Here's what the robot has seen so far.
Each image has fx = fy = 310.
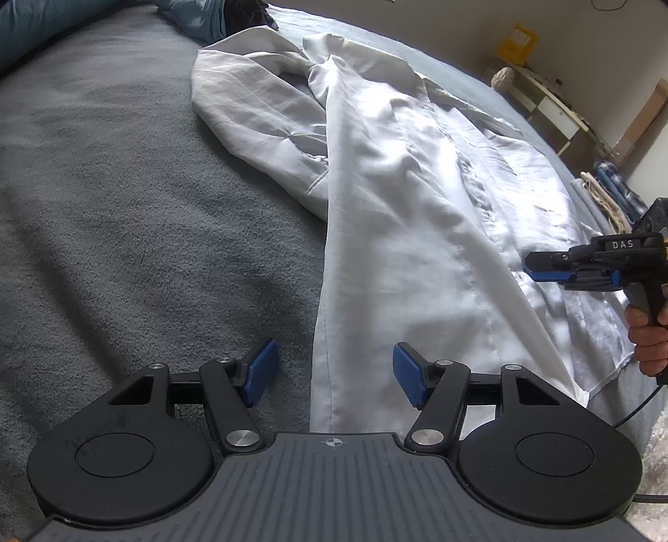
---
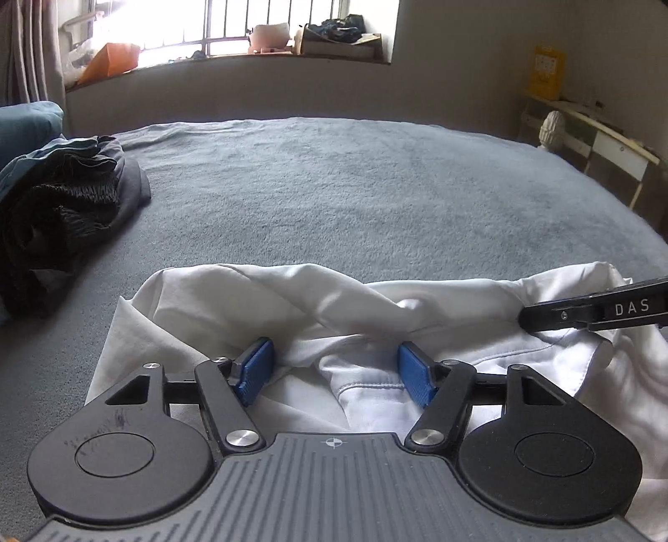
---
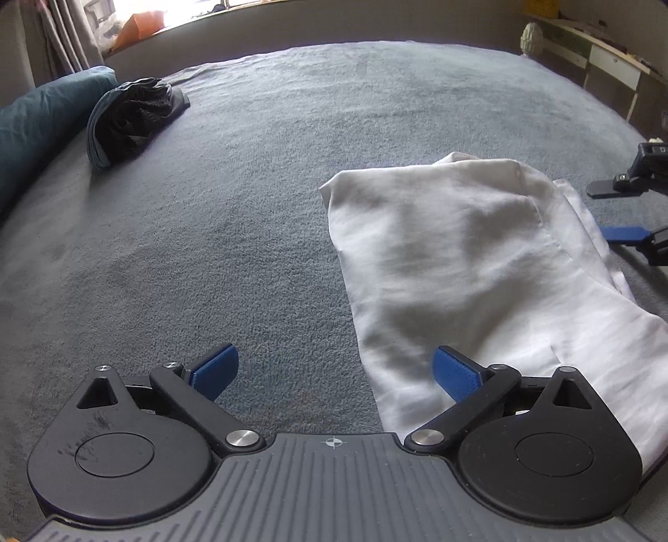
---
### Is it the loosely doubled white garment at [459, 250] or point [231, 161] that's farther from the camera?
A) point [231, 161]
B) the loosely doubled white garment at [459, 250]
A) point [231, 161]

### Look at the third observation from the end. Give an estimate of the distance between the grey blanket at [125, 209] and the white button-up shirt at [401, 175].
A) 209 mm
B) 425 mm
A) 209 mm

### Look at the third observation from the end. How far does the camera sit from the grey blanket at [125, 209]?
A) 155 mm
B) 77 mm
A) 155 mm

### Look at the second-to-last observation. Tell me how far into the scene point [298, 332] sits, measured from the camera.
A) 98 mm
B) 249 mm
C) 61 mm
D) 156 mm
D) 156 mm

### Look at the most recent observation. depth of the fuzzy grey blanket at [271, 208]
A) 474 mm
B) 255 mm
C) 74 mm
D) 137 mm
B) 255 mm

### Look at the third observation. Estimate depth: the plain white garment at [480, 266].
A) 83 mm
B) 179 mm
B) 179 mm

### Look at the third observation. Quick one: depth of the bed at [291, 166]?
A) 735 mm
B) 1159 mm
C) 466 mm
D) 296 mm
D) 296 mm

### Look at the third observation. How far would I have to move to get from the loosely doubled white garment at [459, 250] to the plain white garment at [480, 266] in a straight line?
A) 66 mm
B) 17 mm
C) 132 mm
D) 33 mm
B) 17 mm

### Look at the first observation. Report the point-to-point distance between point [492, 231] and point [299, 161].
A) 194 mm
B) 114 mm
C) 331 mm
A) 194 mm

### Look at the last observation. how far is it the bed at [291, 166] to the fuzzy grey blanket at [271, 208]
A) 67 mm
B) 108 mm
A) 67 mm

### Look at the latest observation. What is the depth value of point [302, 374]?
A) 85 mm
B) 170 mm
B) 170 mm

